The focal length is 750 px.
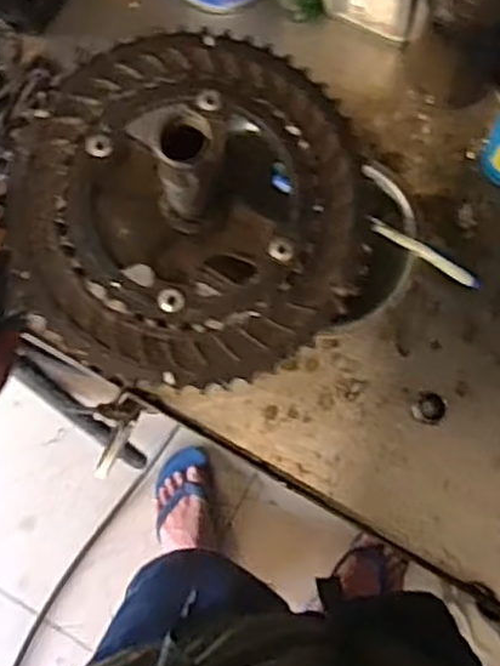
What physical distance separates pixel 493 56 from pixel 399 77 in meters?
0.112

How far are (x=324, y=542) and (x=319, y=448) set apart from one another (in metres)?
0.863

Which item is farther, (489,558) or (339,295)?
(489,558)

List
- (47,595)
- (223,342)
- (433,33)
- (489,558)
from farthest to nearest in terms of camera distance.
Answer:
(47,595), (489,558), (433,33), (223,342)

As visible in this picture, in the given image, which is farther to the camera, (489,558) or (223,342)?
(489,558)

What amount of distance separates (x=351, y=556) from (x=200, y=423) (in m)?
0.843

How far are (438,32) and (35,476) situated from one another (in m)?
1.197

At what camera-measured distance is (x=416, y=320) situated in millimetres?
592

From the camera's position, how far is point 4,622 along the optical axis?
1.442 metres

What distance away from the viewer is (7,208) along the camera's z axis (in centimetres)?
40.3

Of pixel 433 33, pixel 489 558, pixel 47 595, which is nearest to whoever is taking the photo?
pixel 433 33

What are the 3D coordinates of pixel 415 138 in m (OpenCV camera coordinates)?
(0.140, -0.164, 0.606)

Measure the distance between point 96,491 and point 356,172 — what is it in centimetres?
115.6

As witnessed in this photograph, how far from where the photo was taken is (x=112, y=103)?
0.396 m

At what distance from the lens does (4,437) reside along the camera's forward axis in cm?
146.0

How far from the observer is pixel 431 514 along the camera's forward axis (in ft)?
1.874

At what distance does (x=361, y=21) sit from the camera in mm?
603

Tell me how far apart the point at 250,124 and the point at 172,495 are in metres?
1.099

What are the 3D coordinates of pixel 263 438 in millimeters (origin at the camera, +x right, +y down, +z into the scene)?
(12, 79, 587)

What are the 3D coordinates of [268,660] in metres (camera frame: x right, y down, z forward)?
(0.015, 0.218, 0.538)

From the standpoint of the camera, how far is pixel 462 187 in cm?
60.0

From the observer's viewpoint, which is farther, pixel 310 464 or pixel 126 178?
pixel 310 464

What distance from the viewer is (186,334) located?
39.4 centimetres
